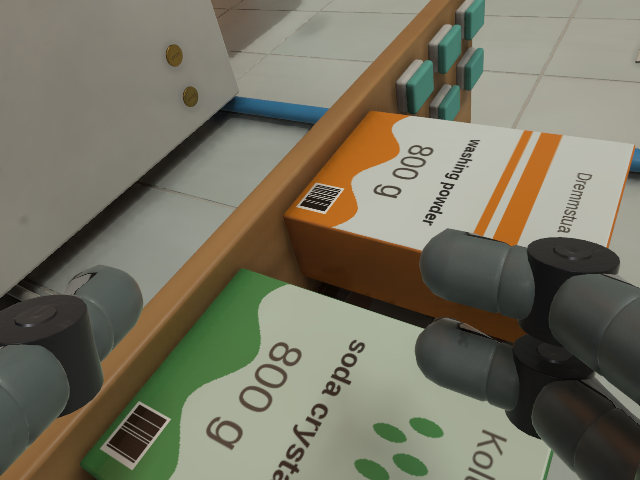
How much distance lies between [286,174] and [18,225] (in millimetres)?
387

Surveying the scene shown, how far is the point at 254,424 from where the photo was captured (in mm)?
214

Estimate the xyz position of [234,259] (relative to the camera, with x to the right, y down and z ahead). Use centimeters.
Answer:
(-4.6, 1.1, 27.7)

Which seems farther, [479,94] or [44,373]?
[479,94]

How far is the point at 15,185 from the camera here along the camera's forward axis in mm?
536

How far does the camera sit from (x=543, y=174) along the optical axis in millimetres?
288

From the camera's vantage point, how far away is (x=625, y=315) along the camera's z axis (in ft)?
0.262

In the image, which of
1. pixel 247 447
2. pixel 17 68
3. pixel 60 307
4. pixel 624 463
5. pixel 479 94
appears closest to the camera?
pixel 624 463

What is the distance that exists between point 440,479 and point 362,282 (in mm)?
141

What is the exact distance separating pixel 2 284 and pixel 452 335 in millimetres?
571

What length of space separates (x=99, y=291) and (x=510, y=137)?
0.274m

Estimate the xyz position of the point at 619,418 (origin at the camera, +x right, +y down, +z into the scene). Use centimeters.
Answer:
(5.2, 3.1, 8.8)

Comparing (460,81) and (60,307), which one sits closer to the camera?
(60,307)

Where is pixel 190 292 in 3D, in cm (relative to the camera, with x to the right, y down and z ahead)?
(-6.4, 2.6, 25.4)

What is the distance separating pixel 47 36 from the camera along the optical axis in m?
0.528

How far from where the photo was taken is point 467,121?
592 millimetres

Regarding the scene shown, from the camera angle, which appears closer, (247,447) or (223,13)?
(247,447)

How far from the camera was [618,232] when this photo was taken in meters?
0.513

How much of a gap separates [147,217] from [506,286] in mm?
639

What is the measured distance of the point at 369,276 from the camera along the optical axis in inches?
11.91

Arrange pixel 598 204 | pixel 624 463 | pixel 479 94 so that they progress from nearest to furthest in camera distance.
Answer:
1. pixel 624 463
2. pixel 598 204
3. pixel 479 94

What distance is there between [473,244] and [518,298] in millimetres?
14

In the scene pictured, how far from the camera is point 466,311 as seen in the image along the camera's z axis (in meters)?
0.279
